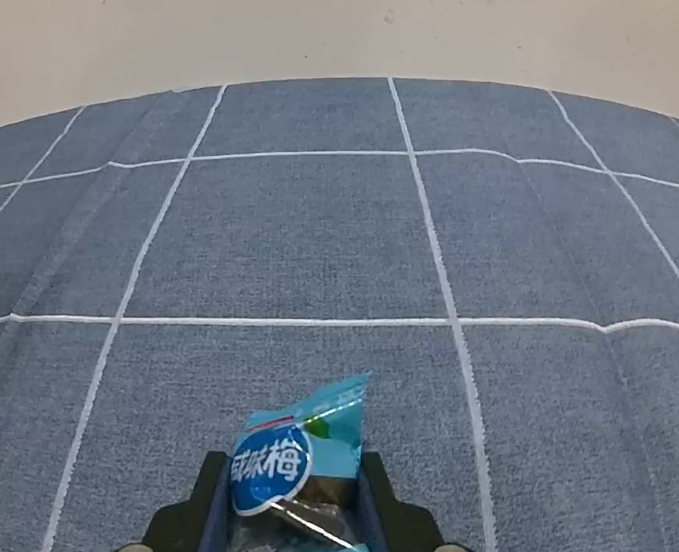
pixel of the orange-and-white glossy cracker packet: No orange-and-white glossy cracker packet visible.
depth at the blue plum-candy packet: 9.3 centimetres.
